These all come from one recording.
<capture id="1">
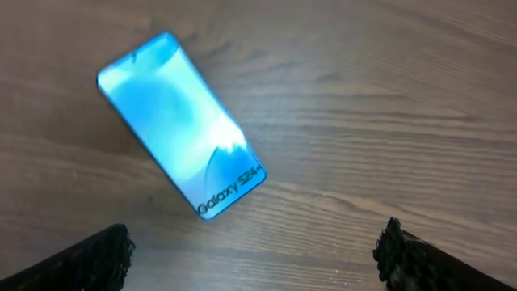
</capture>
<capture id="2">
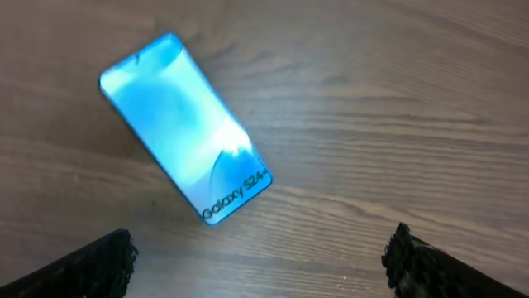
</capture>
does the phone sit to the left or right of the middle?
Left.
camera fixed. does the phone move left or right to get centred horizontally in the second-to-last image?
Right.
